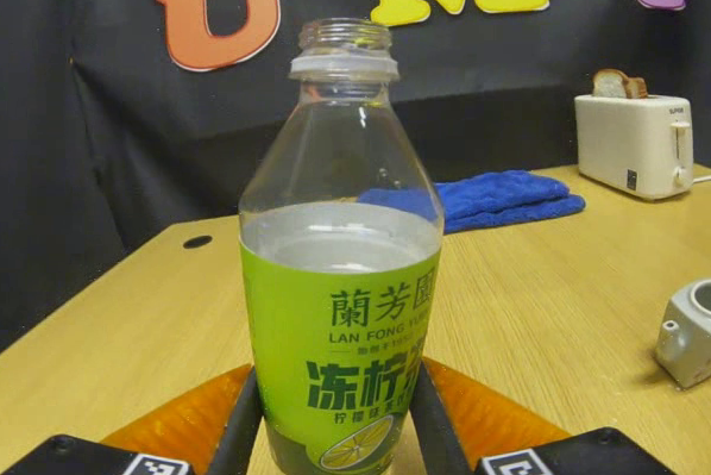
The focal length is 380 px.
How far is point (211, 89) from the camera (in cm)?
66.0
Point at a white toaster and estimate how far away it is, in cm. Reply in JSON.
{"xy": [630, 130], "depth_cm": 38.3}
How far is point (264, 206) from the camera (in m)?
0.099
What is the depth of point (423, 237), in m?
0.098
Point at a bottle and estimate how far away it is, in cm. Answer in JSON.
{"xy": [339, 198], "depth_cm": 9.4}
